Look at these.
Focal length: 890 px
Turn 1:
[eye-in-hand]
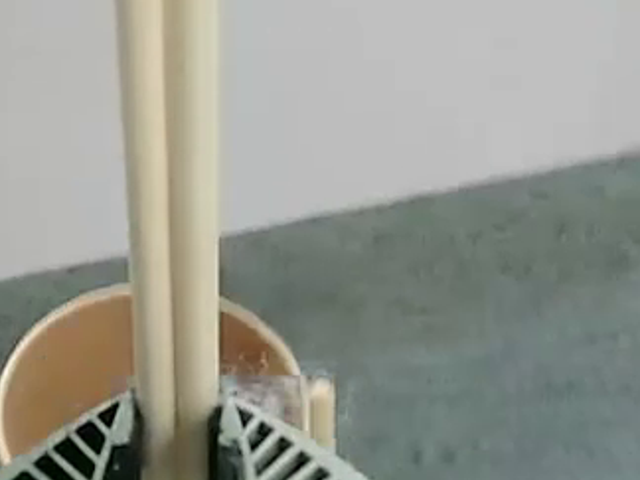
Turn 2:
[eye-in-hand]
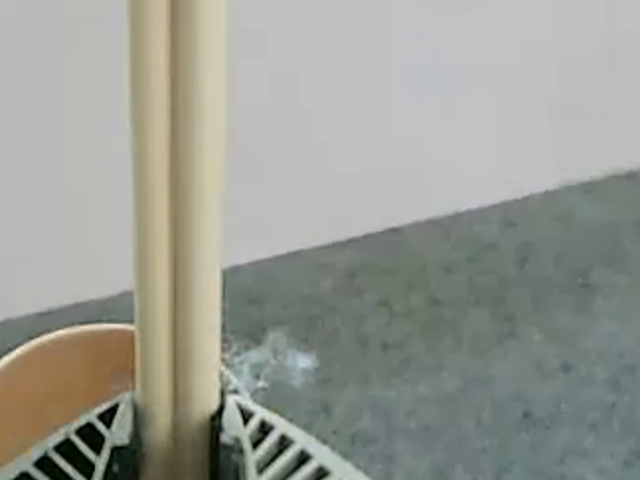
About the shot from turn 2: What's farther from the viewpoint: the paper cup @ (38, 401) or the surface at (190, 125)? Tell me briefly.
Looks like the paper cup @ (38, 401).
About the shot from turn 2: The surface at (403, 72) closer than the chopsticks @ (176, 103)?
no
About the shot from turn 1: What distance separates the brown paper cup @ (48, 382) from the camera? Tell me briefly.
Maybe 22cm.
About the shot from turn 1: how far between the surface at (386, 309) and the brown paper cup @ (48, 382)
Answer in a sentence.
It comes to 28cm.
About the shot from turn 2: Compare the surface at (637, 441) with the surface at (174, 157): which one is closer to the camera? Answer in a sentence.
The surface at (174, 157) is nearer.
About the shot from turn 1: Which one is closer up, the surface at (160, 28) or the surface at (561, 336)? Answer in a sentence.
The surface at (160, 28) sits closer.
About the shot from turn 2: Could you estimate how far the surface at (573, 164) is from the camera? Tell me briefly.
About 60cm.
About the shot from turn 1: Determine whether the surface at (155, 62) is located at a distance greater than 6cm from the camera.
yes
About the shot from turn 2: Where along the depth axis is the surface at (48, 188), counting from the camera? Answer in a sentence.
The surface at (48, 188) sits about 44cm away.
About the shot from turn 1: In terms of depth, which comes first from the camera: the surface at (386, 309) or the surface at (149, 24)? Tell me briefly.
The surface at (149, 24), I think.
